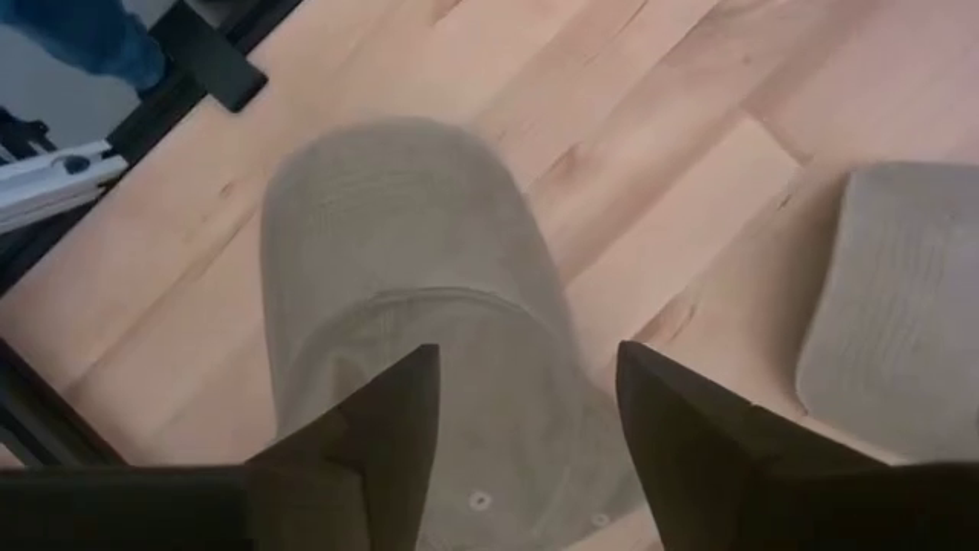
> Does the TCP fall short of the beige hat located at (889, 360) after 20 cm along its heading?
A. Yes B. No
B
> Teleop check — nudging the hand 23 cm forward, would it still be short of the tan hat located at (406, 260)?
A. No B. Yes
A
> Operator check: the beige hat located at (889, 360) left or right of TCP?
A. left B. right
B
> How much lateral travel brings the tool tip in line with the tan hat located at (406, 260)?
A. 4.4 cm to the left B. 4.4 cm to the right
A
